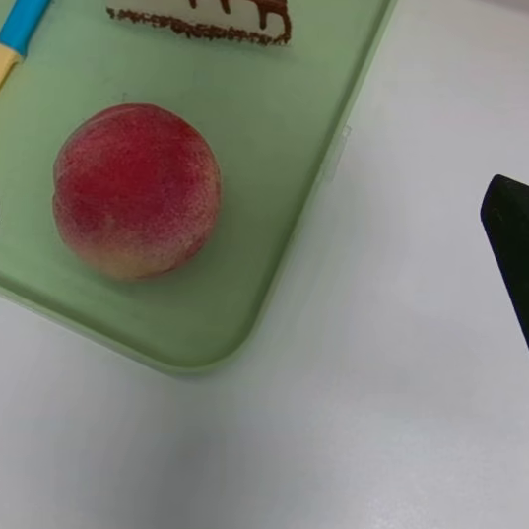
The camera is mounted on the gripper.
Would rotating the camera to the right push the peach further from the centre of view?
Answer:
yes
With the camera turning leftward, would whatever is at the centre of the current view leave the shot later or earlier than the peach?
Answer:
earlier
